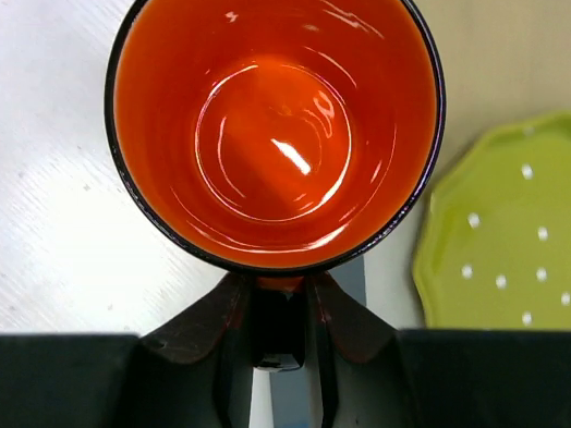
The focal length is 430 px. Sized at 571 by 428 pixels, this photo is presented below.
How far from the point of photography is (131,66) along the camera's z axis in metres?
0.109

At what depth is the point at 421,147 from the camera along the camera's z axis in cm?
11.8

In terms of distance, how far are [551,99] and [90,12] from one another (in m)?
0.302

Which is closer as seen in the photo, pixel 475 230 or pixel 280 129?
pixel 280 129

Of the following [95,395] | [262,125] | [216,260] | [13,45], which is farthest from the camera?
[13,45]

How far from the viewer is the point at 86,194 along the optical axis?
0.260 m

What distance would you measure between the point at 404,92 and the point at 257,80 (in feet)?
0.214

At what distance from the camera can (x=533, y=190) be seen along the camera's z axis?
28.8 centimetres

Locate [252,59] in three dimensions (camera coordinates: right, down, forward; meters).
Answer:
(-0.013, -0.059, 0.162)

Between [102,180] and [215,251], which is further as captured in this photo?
[102,180]

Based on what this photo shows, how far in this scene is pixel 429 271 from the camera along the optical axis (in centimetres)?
28.3

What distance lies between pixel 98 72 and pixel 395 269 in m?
0.224

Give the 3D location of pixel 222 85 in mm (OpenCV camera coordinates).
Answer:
(-24, -50, 166)

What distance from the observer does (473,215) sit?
0.284 m

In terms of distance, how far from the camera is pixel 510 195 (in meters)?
0.286

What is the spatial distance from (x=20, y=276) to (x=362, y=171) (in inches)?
8.80

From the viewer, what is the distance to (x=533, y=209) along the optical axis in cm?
28.9

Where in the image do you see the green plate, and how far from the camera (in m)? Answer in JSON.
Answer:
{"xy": [533, 239], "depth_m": 0.291}
